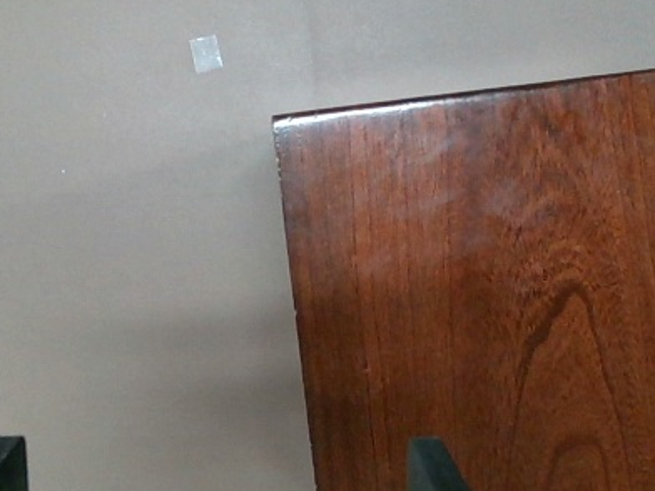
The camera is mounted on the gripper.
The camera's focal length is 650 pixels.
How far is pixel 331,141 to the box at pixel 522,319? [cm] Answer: Roughly 14.7 cm.
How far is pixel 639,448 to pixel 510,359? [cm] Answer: Roughly 9.0 cm.
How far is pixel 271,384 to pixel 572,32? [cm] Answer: Roughly 40.3 cm.
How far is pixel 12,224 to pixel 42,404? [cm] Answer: Roughly 17.1 cm.
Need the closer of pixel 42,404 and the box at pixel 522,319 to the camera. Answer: The box at pixel 522,319.
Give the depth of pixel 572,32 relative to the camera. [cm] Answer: Roughly 56.3 cm.
